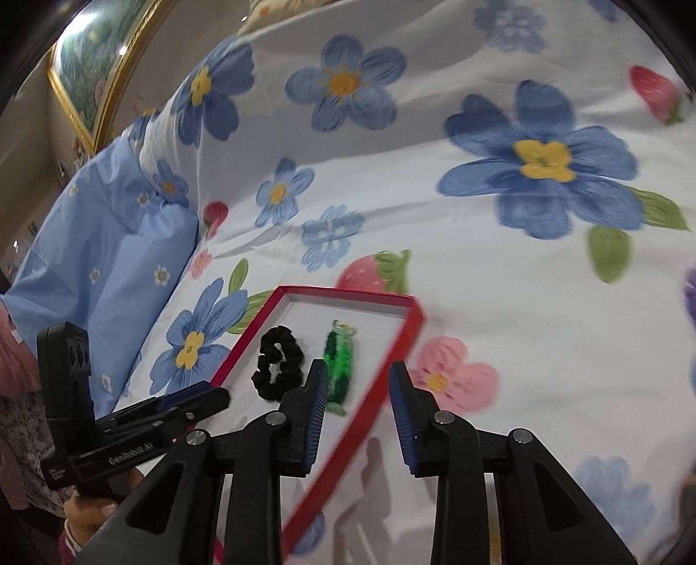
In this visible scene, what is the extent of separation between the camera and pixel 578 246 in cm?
16.8

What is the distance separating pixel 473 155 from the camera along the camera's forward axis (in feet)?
0.955

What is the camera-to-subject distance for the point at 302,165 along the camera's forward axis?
422 mm

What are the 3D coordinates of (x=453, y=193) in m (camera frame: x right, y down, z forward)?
(0.119, -0.125, 0.285)

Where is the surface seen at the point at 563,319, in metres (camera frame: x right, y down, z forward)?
(0.155, 0.016, 0.153)

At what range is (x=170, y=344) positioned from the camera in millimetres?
443

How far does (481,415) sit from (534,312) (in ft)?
0.284

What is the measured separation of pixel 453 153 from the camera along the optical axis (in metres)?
0.306

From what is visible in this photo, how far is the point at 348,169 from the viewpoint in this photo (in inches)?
15.04

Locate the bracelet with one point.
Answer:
[339, 360]

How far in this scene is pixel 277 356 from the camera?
0.915 feet

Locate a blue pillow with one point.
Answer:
(108, 243)

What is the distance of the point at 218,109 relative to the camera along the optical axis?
360 mm

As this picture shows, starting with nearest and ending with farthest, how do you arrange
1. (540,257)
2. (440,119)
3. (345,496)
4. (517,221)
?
1. (345,496)
2. (540,257)
3. (517,221)
4. (440,119)

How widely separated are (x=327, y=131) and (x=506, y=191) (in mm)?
278

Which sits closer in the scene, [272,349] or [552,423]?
[552,423]

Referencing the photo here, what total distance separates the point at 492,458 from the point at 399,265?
217 millimetres

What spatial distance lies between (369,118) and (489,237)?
0.249m
